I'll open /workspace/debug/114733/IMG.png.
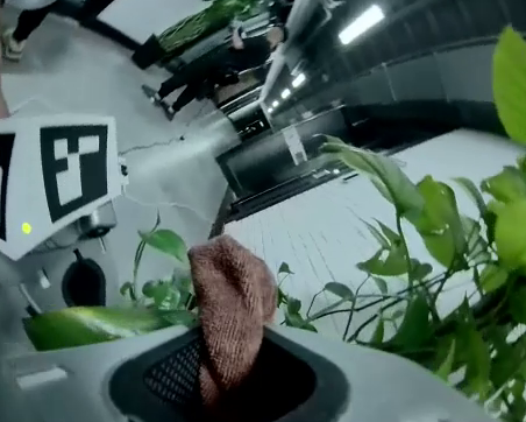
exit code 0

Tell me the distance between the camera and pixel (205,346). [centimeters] 7.0
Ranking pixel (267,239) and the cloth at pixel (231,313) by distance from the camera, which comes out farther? pixel (267,239)
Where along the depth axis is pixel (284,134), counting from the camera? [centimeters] 287.7
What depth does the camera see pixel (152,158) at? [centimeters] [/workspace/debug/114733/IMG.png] 124.9
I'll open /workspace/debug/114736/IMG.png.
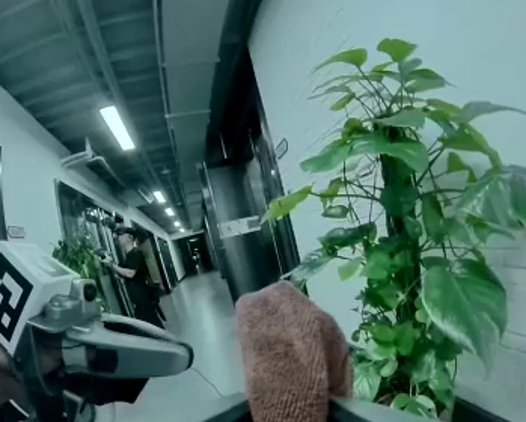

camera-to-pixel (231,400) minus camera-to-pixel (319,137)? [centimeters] -148.4
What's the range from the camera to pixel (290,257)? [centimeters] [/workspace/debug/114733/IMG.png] 99.2
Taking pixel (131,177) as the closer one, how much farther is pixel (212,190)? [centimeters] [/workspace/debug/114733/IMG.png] 124.7
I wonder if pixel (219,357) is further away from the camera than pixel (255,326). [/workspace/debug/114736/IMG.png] yes
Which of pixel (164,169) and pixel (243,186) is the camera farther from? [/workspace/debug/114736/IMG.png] pixel (164,169)
